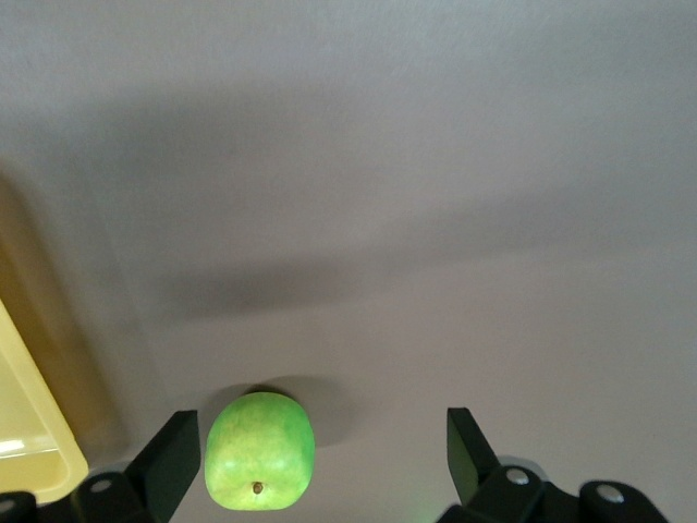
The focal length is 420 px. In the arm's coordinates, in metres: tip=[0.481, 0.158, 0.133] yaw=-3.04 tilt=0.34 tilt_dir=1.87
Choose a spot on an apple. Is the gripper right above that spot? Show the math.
Apple: at (259, 447)
Spot straight below the gripper: (318, 265)
Error right in the picture ~ -0.044 m
Error up in the picture ~ -0.103 m
Picture right, in the arm's axes = (cos(yaw), sin(yaw)) = (cos(-3.04), sin(-3.04)) = (-0.995, -0.101)
Picture up, in the arm's axes = (-sin(yaw), cos(yaw)) = (0.101, -0.995)
Move = error right * picture right + error up * picture up = -0.044 * (-0.995, -0.101) + (-0.103) * (0.101, -0.995) = (0.033, 0.107) m
Goal = tip + move = (0.481, 0.158) + (0.033, 0.107) = (0.514, 0.265) m
Distance to move = sqrt(0.033**2 + 0.107**2) = 0.112 m
Lined up (within 0.02 m)? 0.112 >= 0.02, so no
